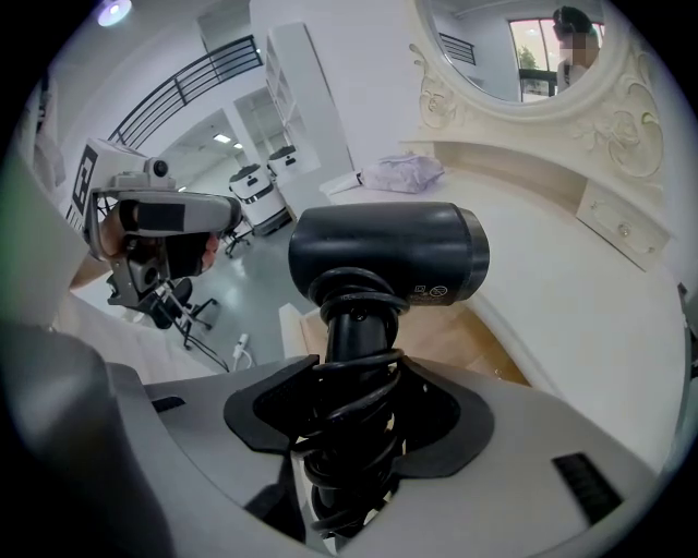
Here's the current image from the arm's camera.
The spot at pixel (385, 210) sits 9.5 cm from the camera.
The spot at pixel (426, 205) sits 9.7 cm from the camera.
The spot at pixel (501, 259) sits 14.8 cm from the camera.
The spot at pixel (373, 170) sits 33.5 cm from the camera.
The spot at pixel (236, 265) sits 193.8 cm from the camera.
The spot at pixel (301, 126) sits 103.2 cm from the camera.
